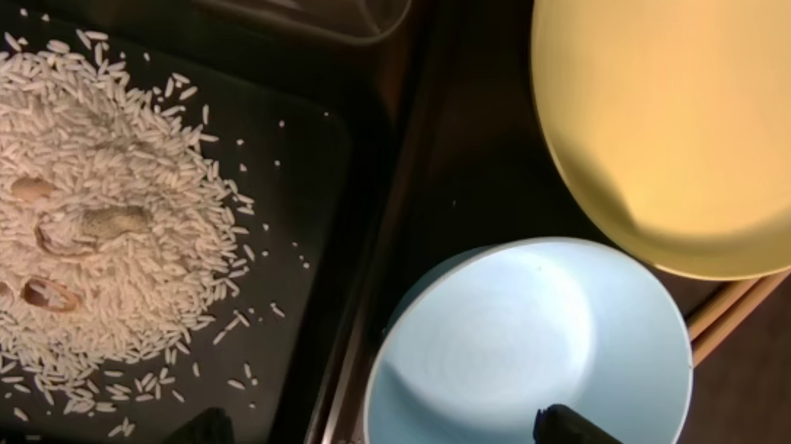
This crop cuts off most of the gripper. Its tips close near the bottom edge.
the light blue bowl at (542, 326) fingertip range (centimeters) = 13.1
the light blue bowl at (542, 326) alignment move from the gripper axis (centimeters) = right 7.0 / down 4.3
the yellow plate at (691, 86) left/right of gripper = right
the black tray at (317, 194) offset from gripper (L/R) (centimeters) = left 2.4
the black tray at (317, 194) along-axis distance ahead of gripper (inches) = 4.1
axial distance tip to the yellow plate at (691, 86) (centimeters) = 13.4
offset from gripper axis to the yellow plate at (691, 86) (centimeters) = right 12.7 / up 5.3
